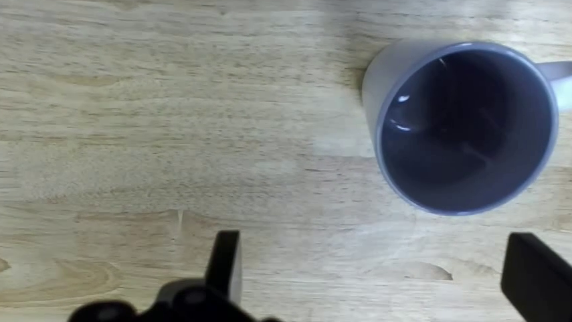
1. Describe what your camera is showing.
A greyish-blue mug is at the upper right of a light wooden surface, with black gripper parts visible along the lower edge.
2. Can you tell how far the point at 0,268 is from the camera? In cm, please. Reply in plain English.
The depth is 41 centimeters.
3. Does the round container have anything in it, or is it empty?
It looks empty
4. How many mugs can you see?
One
5. What depth would a depth sensor at the camera report for the mug @ 465,128? In cm, please. Reply in plain English.
Estimated at 32 centimeters.
6. Which one is closer to the lens, the point at 466,43 or the point at 368,4, in this image? Reply in plain English.
I'd say the point at 466,43.
